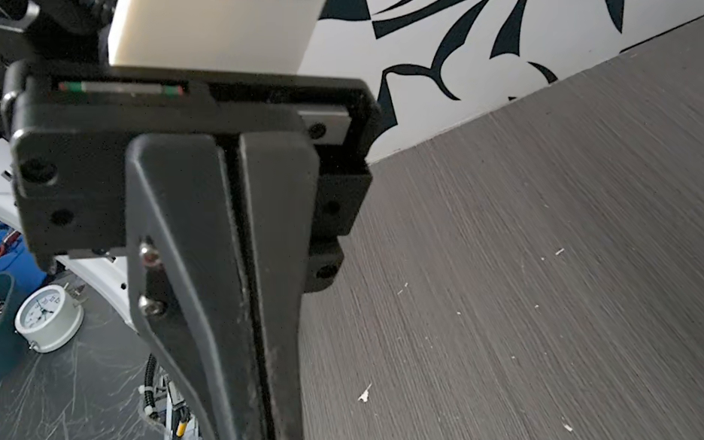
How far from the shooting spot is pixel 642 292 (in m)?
0.507

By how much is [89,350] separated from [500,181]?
0.579m

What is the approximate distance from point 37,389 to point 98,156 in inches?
26.68

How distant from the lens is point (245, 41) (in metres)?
0.123

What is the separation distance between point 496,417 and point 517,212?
0.233m

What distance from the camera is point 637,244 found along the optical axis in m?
0.542

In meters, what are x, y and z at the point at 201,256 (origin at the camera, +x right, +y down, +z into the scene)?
(-0.032, 0.007, 0.103)

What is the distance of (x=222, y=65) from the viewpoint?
0.418ft

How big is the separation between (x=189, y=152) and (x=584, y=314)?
0.479 metres

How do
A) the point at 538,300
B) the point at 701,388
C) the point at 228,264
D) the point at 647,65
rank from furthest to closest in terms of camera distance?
1. the point at 647,65
2. the point at 538,300
3. the point at 701,388
4. the point at 228,264

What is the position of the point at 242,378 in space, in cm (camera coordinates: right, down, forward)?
(-2.2, 3.0, 9.7)

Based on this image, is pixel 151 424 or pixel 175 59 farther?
pixel 151 424

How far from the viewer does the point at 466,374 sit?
1.630ft

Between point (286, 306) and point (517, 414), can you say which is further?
point (517, 414)

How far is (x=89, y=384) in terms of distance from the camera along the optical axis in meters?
0.610

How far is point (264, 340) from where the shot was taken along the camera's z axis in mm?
103

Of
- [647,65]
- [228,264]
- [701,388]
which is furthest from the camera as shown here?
[647,65]

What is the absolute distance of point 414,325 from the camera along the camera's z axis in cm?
54.7

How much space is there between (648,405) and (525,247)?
7.25 inches

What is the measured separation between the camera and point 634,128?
0.643 m

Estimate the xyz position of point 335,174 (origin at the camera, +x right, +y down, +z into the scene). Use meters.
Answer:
(-0.007, -0.013, 0.156)

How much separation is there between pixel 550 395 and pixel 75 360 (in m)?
0.582

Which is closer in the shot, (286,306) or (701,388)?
(286,306)
